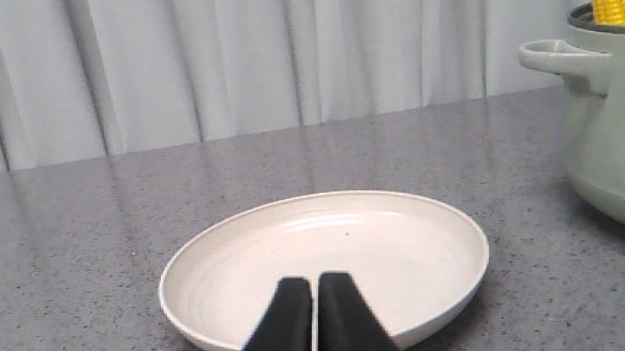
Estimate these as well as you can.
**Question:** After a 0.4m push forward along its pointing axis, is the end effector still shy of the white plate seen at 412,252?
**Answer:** No.

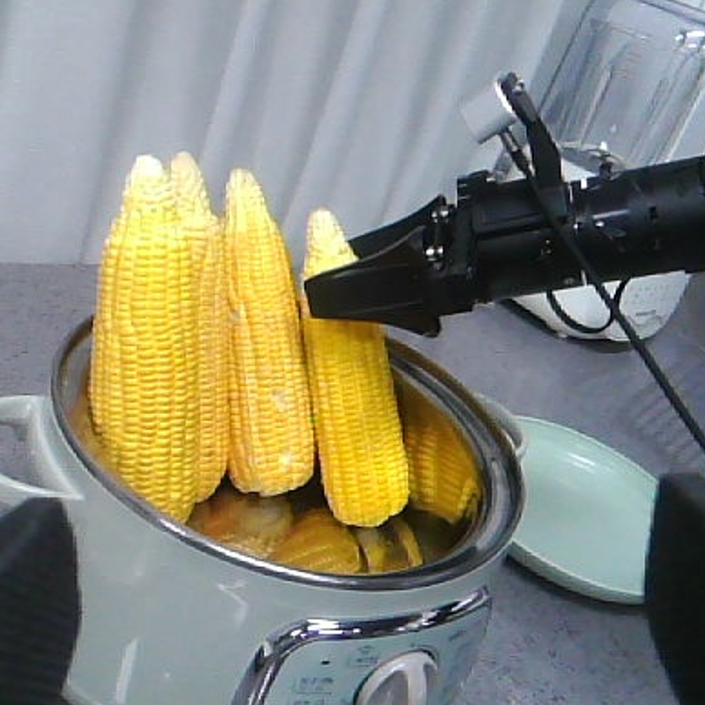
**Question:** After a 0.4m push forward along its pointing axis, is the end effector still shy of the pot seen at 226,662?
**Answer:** No.

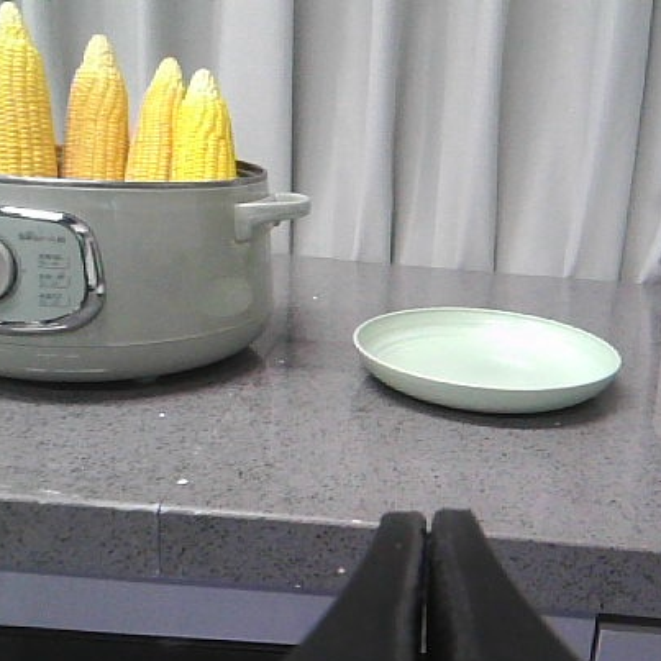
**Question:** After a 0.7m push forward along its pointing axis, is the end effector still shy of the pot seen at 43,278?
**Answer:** No.

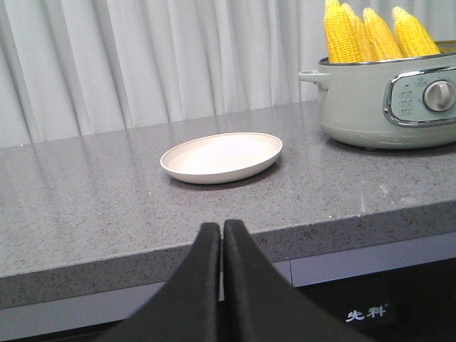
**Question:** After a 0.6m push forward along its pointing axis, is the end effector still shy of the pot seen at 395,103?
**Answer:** No.

